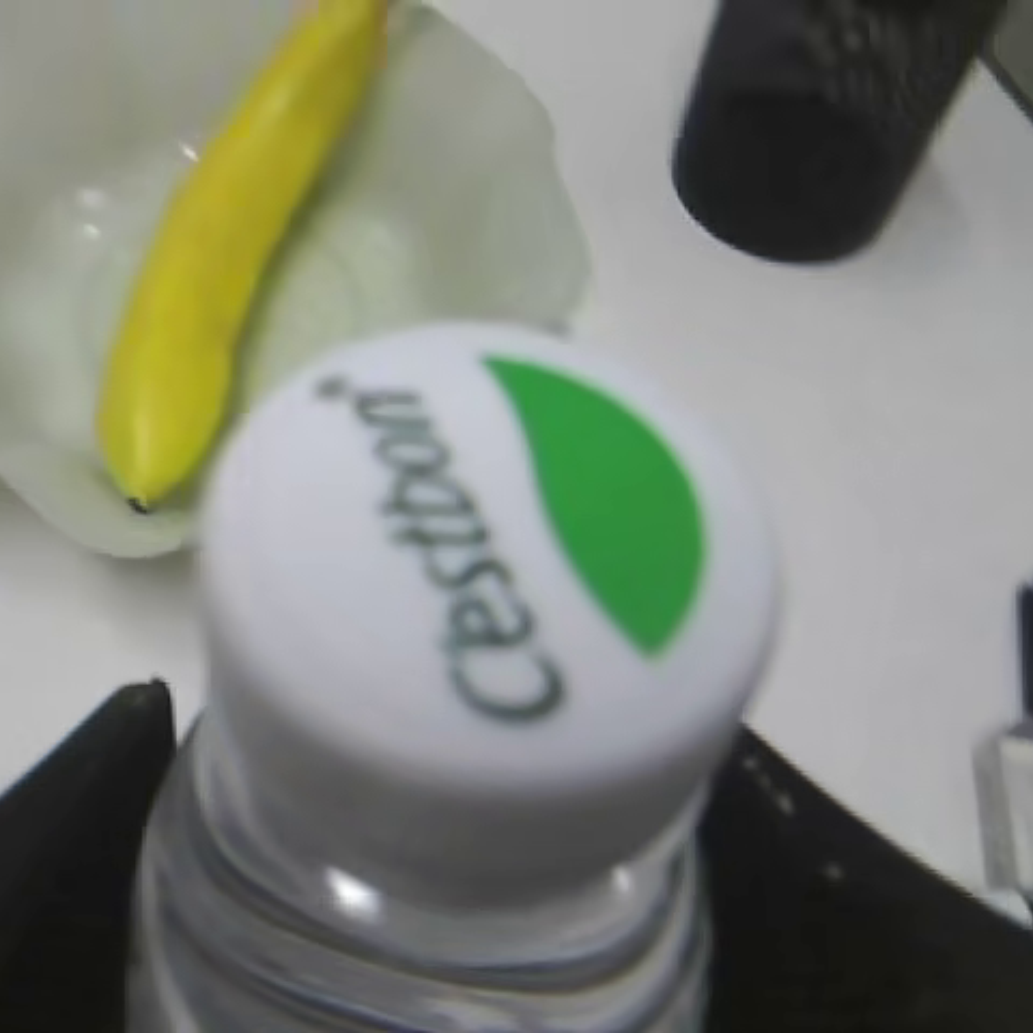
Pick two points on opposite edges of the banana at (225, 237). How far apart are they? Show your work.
Real span ≈ 3.4 cm
Edge pixels: (165, 211), (272, 257)
Span in the image = √((272 − 165)² + (257 − 211)²) = 116 px
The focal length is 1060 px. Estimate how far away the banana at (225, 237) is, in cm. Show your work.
Distance = focal length × real span / span in the image = 1060 × 3.4 / 116 = 31.1 cm
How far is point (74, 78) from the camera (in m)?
0.342
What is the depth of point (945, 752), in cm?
28.0
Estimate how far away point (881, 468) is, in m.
0.324
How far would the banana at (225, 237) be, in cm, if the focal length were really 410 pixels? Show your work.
Distance = focal length × real span / span in the image = 410 × 3.4 / 116 = 12.0 cm
